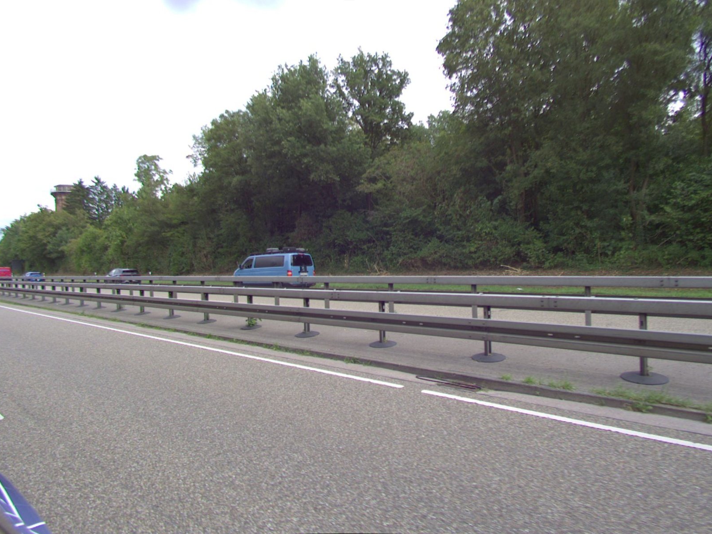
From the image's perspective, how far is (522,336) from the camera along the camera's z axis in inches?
237

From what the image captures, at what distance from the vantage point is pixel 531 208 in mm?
28571

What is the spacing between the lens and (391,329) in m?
7.39

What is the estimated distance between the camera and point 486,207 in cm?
2534

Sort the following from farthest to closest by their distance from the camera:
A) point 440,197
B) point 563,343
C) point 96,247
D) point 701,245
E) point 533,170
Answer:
point 96,247 → point 440,197 → point 533,170 → point 701,245 → point 563,343

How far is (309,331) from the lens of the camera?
9.29m

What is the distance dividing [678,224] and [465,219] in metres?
14.6

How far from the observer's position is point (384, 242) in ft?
104

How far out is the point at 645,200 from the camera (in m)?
20.6

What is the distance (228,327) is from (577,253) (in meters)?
18.7

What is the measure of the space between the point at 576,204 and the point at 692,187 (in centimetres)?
468

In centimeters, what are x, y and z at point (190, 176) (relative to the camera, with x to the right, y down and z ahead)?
(-1724, -914, 4589)

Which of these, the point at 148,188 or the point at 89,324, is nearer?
the point at 89,324

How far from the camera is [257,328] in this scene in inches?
413

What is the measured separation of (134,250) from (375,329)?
56.6m

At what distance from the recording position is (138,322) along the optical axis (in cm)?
1301

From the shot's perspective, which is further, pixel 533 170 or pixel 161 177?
pixel 161 177

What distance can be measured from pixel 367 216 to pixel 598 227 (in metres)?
17.3

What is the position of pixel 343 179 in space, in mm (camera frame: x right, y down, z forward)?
(-1115, -7736, 40098)

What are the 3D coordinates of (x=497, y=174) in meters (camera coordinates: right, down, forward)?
(8.32, -5.31, 26.27)

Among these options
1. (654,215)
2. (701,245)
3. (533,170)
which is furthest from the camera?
(533,170)

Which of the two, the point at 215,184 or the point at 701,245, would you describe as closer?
the point at 701,245

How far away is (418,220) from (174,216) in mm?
35544
